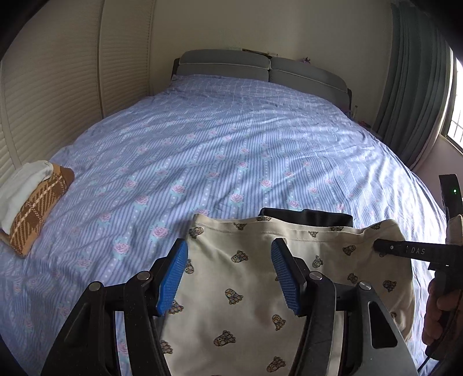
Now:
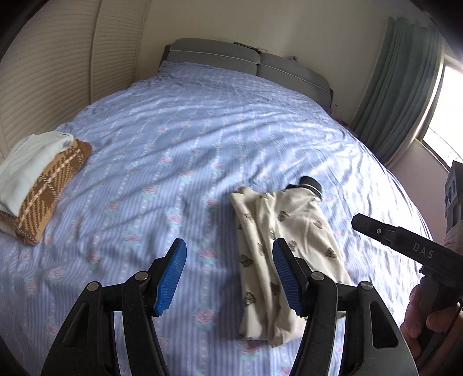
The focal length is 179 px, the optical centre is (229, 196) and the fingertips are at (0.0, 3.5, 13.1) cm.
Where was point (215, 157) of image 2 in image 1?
[180, 178]
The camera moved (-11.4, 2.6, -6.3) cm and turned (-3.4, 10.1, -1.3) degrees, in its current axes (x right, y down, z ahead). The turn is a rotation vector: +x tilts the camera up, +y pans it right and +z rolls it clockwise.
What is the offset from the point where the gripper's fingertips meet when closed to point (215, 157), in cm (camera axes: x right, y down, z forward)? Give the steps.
In image 1: (180, 178)
Lens distortion: small
With the camera's turn undone = (180, 178) rotated by (3.4, -10.1, 1.3) degrees = (144, 164)
Disparity in x = 144 - 215 = -71 px
Pixels from centre = 144 - 229 = -85 px
Depth = (focal length * move right - pixels from centre * move ahead) / disparity = (179 * (-11.4) - (-85) * (-6.3)) / (-71) = (-2040.6 - 535.5) / (-71) = -2576.1 / (-71) = 36.3 cm
Right of the camera: about -2.9 cm
Down from the camera: about -8.1 cm
From the fingertips = (right, down, depth) - fingertips = (-2.9, -8.1, 36.3) - (0.0, 3.5, 13.1) = (-2.9, -11.6, 23.2) cm
If I closed now, would that point be between the fingertips? no
